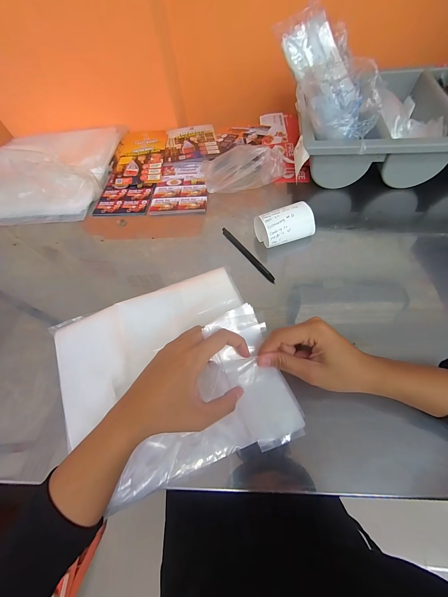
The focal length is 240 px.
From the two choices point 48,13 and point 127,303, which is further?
point 48,13

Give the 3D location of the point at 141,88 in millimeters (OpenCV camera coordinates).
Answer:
(-250, -637, 741)

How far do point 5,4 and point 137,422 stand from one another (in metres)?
0.904

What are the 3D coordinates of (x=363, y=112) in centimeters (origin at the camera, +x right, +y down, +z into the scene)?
(19.9, -26.7, 34.9)

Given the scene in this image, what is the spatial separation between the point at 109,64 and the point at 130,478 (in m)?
0.978

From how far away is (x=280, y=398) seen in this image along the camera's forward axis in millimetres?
268

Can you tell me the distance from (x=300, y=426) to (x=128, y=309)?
10.07 inches

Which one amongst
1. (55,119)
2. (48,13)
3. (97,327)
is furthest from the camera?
(55,119)

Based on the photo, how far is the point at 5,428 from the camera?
0.301 metres

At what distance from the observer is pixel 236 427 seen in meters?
0.260

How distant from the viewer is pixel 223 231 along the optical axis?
428 mm

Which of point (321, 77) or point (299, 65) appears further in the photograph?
point (299, 65)

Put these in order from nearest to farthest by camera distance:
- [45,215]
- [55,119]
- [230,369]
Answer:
1. [230,369]
2. [45,215]
3. [55,119]

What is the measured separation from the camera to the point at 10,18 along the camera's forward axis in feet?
1.778

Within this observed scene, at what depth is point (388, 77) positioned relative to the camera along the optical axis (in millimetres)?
528

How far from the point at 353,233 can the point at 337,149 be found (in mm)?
135

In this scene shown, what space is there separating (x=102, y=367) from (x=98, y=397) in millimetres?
33

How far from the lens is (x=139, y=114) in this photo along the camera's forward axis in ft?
2.583

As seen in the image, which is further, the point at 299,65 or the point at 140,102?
the point at 140,102

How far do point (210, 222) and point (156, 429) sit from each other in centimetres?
33.6

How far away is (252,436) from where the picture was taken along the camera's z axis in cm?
25.4

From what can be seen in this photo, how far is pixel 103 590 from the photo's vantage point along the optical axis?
2.706 ft

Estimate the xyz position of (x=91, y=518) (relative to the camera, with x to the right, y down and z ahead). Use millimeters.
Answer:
(-116, 192, 213)
